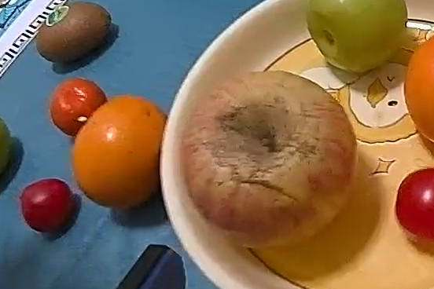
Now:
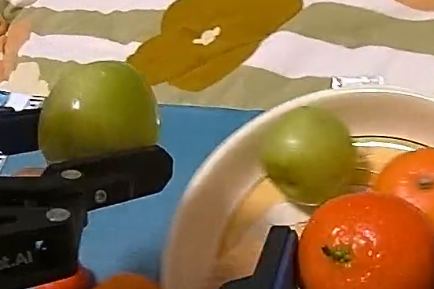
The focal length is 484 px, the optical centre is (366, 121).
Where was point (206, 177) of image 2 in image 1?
[245, 26]
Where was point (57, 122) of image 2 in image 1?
moved
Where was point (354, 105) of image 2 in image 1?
out of view
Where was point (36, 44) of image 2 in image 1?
out of view
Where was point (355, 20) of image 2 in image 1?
out of view
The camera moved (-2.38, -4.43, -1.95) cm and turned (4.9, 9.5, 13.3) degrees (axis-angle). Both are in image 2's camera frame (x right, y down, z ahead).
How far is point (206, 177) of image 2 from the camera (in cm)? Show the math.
In image 1: (245, 26)
Lens distortion: too large to triangulate
Depth by eye: about 26.7 cm
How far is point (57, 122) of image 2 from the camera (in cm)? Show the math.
In image 1: it moved, so can't triangulate
Depth by eye: about 15.9 cm
